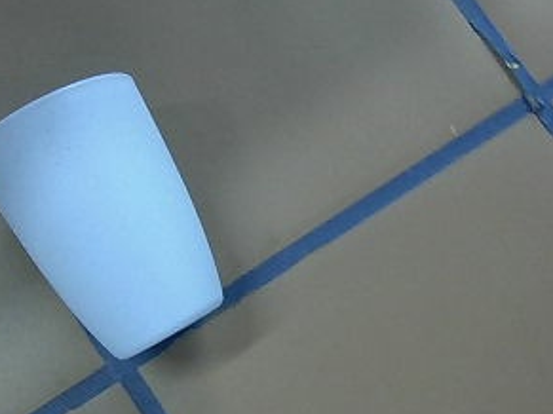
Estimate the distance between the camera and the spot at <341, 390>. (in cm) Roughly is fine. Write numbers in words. forty-one centimetres
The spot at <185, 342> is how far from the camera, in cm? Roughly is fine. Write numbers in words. forty-one centimetres
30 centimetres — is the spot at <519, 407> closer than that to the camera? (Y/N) N
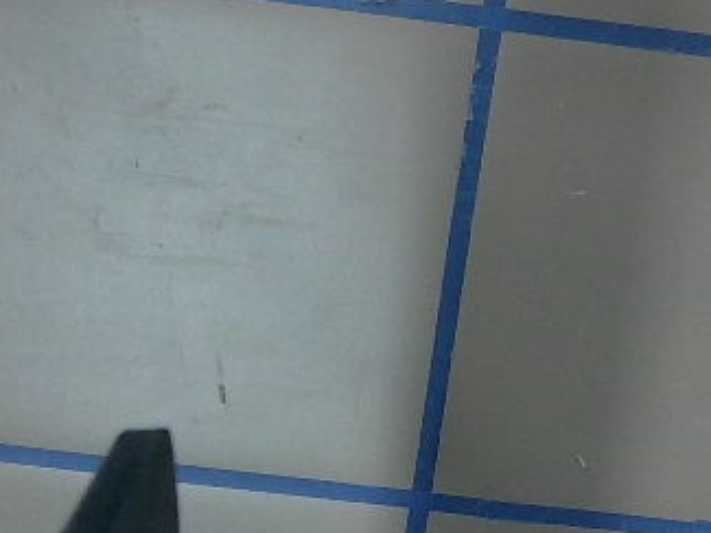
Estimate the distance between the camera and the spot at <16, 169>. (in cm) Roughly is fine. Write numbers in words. forty-eight centimetres
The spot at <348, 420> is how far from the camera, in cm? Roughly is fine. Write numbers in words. fifty centimetres
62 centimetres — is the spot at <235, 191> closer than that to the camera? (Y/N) Y
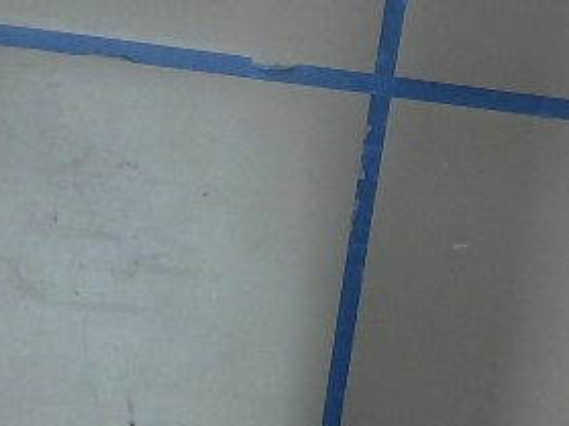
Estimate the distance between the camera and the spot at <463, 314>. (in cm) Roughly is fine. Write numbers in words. forty-eight centimetres
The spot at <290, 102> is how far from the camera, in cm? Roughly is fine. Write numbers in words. forty-six centimetres
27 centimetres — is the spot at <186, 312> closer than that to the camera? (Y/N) N
